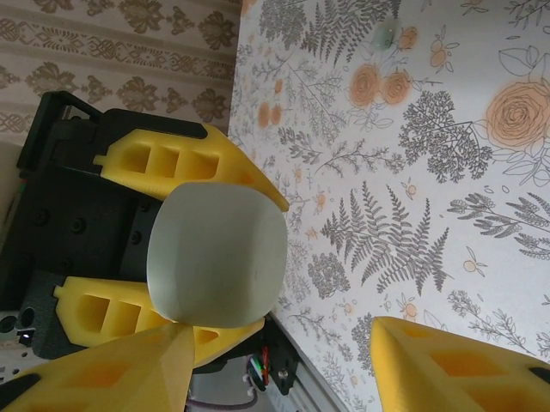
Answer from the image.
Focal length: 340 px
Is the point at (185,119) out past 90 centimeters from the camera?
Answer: no
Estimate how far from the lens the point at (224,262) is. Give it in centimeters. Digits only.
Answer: 9
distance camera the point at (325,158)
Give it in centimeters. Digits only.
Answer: 38
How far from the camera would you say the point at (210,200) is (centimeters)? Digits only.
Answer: 9
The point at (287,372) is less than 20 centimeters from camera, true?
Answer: no
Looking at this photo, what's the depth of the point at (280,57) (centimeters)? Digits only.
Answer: 46
